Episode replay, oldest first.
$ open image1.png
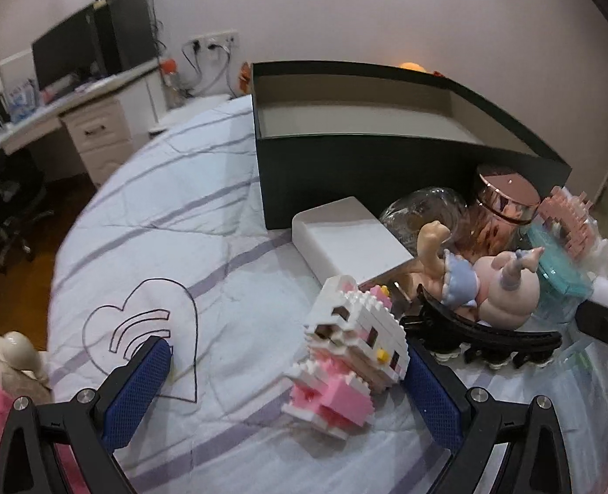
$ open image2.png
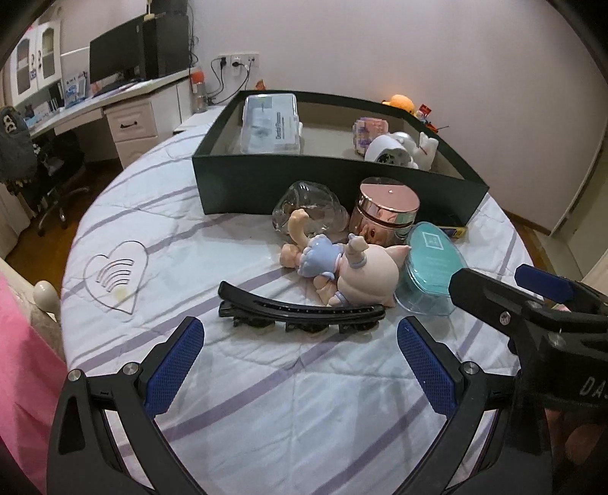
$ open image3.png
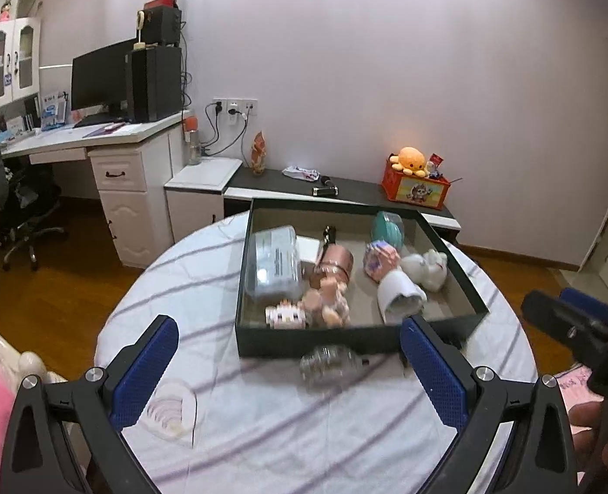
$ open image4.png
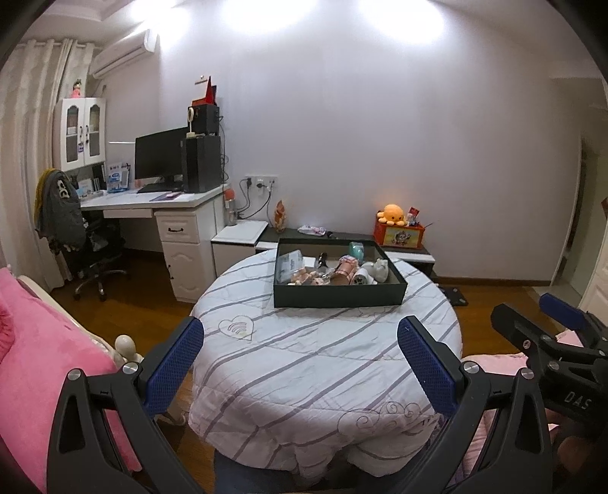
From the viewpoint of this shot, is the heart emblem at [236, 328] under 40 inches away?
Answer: yes
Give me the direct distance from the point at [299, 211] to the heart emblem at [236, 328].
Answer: 54.5 inches
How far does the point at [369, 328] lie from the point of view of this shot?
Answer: 16.0 inches
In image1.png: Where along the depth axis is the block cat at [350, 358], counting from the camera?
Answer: 2.9 inches
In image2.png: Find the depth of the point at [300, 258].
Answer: 5.6 inches
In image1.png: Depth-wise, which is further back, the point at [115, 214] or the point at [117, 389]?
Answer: the point at [115, 214]
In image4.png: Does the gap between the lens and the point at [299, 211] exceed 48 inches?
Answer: yes
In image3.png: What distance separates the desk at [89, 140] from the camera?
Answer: 31.6 inches
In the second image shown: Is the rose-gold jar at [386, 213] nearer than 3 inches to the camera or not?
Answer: no
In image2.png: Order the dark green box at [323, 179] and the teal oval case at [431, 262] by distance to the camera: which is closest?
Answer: the teal oval case
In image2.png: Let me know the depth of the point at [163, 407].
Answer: 2.4 inches
